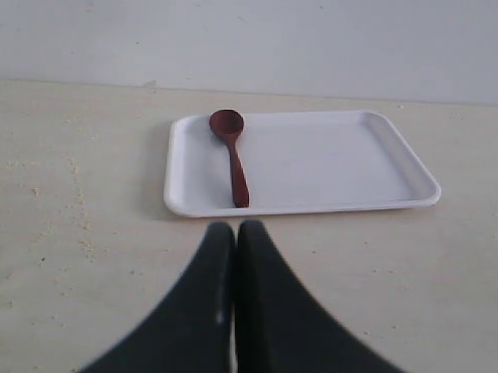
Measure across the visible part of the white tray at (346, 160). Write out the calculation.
True span ≈ 26.3 cm
Edge pixels: (166, 168), (417, 158)
Span in the image = √((417 − 166)² + (168 − 158)²) = 251 px
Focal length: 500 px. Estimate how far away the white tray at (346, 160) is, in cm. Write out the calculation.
Depth = focal length × true span ÷ span in the image = 500 × 26.3 ÷ 251 = 52.4 cm
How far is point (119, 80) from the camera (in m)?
0.723
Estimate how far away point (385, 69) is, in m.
0.662
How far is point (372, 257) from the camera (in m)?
0.414
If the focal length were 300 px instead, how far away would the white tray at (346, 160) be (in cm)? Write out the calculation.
Depth = focal length × true span ÷ span in the image = 300 × 26.3 ÷ 251 = 31.4 cm
